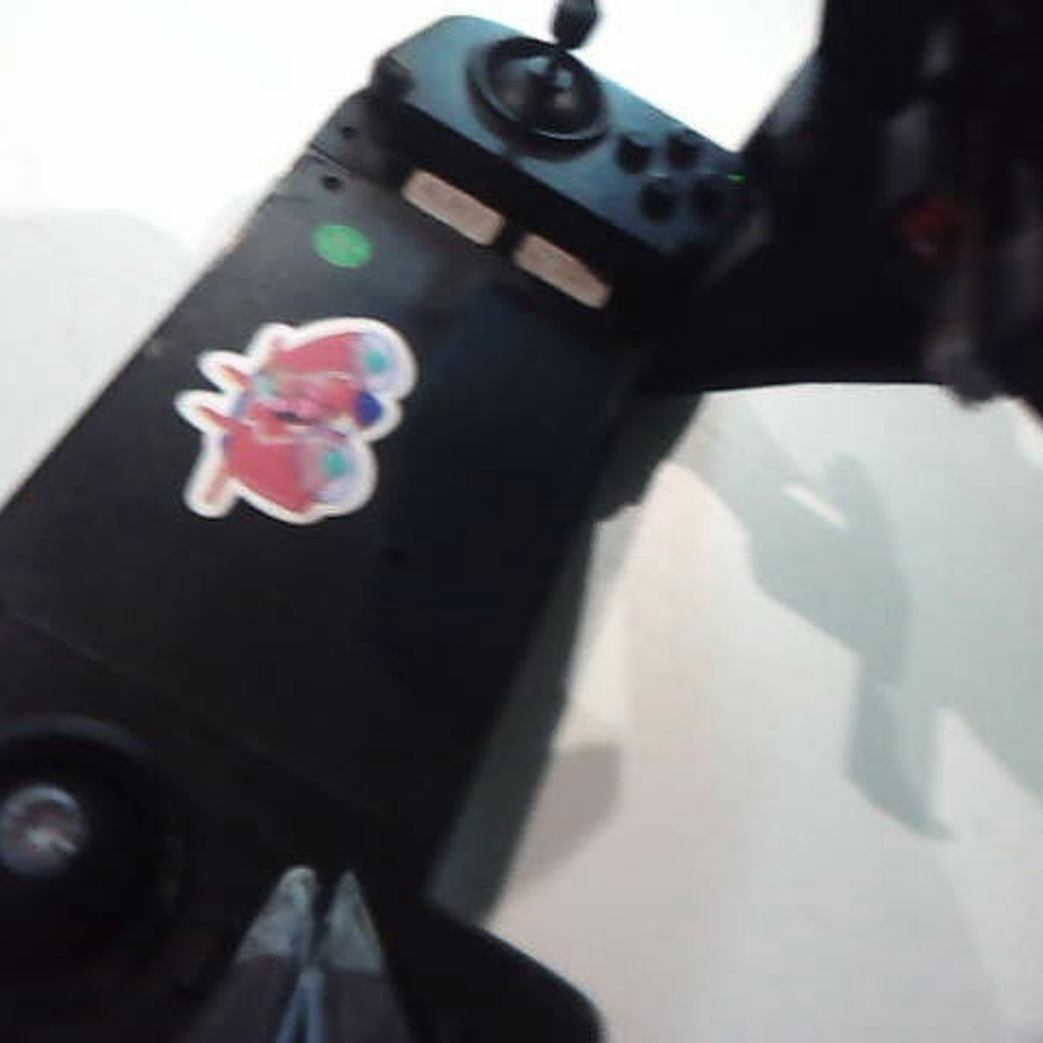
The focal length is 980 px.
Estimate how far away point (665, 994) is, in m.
0.18
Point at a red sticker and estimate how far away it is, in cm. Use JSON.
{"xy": [294, 418], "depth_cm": 16.3}
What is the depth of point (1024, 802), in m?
0.23
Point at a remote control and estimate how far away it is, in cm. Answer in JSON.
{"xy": [355, 544], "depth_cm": 15.5}
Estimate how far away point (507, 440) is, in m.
0.17
